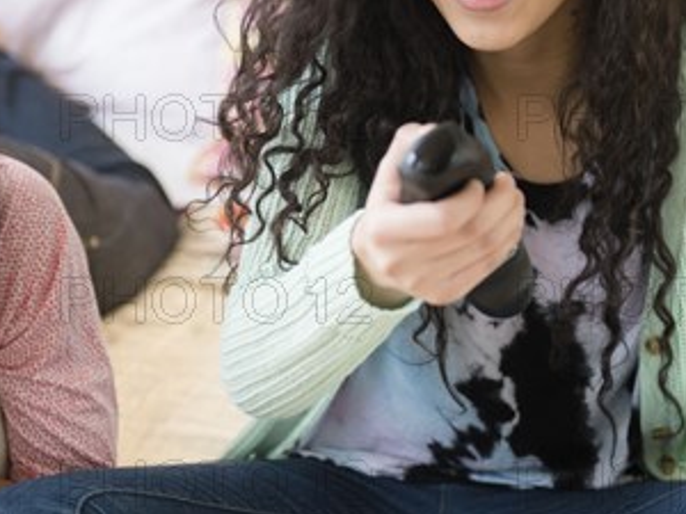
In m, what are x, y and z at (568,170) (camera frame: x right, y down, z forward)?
(0.18, -0.07, 1.48)

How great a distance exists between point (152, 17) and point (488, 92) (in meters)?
1.04

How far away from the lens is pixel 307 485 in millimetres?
1475

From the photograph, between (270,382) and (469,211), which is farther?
(270,382)

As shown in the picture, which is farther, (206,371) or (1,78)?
(1,78)

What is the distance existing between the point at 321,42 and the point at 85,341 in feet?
1.03

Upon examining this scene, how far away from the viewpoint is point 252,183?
151 cm

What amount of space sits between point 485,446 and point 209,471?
22 centimetres

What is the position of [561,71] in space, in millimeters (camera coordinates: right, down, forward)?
(179, -152, 1505)

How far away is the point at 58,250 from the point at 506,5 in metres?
0.42

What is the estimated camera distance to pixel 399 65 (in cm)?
149

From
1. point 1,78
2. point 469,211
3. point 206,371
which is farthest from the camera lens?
point 1,78

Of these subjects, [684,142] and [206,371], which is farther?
[206,371]

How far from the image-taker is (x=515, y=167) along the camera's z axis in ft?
4.85

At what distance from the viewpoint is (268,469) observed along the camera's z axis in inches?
58.6

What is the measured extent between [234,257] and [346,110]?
401 mm

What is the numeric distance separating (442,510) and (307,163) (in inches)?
11.6

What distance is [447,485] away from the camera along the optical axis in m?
1.48

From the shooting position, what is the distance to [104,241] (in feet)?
6.85

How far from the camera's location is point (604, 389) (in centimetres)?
149

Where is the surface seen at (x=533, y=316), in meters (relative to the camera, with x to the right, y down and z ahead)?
(0.15, 0.05, 1.47)

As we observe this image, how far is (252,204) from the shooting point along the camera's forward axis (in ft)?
5.01

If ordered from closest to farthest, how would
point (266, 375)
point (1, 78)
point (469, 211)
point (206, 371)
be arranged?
1. point (469, 211)
2. point (266, 375)
3. point (206, 371)
4. point (1, 78)
